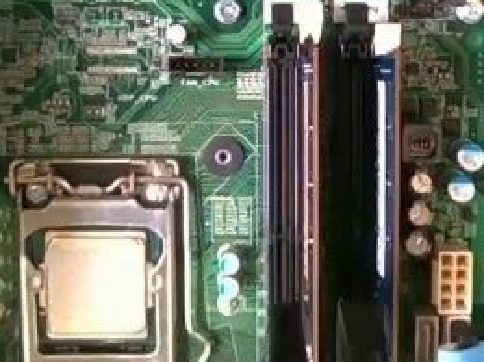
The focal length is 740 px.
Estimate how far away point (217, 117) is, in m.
0.220
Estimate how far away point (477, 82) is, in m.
0.221
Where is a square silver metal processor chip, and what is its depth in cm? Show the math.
Position in the image: (95, 268)
Endpoints: (95, 231), (95, 338)
Apparent span = 338 - 231 = 107 px
Real span ≈ 3.3 cm
Distance from the camera = focal length × real span / apparent span = 740 × 3.3 / 107 = 22.8 cm
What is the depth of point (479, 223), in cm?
22.3
